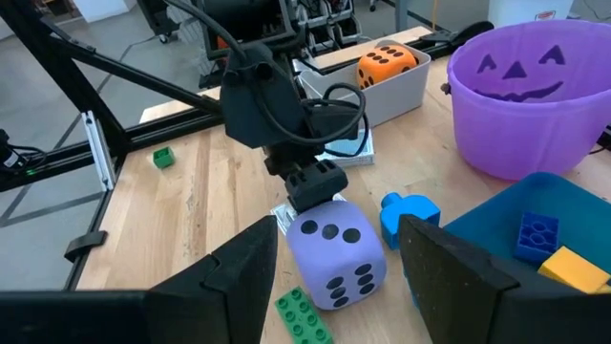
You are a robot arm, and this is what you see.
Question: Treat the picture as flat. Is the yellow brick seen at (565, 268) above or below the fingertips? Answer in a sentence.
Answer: The yellow brick seen at (565, 268) appears below the fingertips in the picture.

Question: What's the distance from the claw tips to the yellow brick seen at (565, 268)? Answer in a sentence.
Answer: The Euclidean distance from the gripper fingertips to the yellow brick seen at (565, 268) is 278 mm.

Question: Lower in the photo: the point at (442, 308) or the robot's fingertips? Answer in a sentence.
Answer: The point at (442, 308) is lower in the photo.

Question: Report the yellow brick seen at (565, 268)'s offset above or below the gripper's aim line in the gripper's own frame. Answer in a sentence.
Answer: The up/down offset of the yellow brick seen at (565, 268) from the tool axis, in the tool frame, is 117 mm down.

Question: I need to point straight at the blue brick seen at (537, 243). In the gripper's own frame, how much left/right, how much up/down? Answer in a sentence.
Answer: To line the gripper up with the blue brick seen at (537, 243) in its own frame, it should move 215 mm right and 113 mm down.

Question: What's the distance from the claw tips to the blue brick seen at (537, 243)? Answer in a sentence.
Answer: The Euclidean distance from the gripper fingertips to the blue brick seen at (537, 243) is 291 mm.

